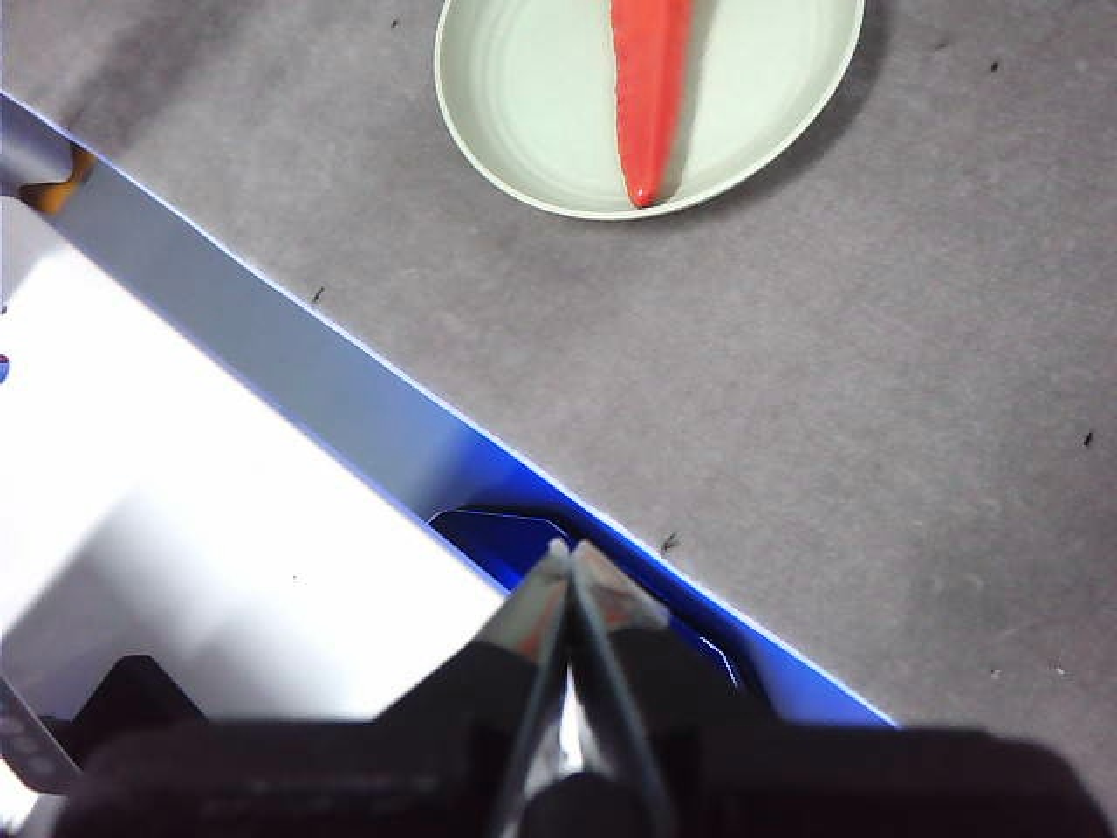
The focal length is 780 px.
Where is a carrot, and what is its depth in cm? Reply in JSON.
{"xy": [650, 27], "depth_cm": 36.6}
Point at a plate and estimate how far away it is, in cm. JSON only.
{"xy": [526, 74], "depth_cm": 40.1}
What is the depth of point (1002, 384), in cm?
30.9
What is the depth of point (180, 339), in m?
0.415
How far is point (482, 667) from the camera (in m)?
0.090
